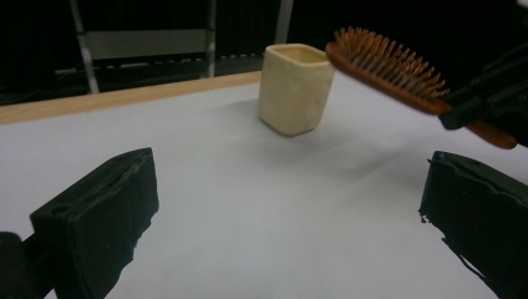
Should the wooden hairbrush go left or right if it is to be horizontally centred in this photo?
Left.
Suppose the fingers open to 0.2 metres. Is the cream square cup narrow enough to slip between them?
Yes.
